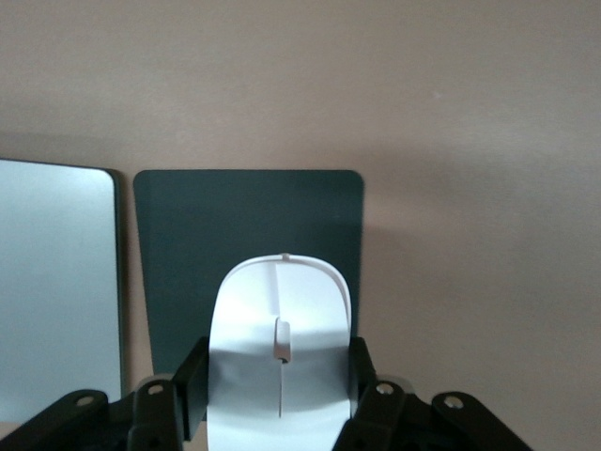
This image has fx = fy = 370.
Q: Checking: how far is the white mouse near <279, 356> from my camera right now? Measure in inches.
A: Estimated at 5.7 inches.
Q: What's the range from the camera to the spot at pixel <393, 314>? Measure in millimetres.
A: Approximately 280 millimetres.
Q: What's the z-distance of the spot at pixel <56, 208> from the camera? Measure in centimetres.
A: 25.2 centimetres, roughly.
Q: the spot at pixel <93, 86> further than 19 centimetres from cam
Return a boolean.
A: True
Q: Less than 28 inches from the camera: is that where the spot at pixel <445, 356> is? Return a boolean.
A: True
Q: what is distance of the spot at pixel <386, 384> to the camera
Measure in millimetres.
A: About 117 millimetres from the camera.
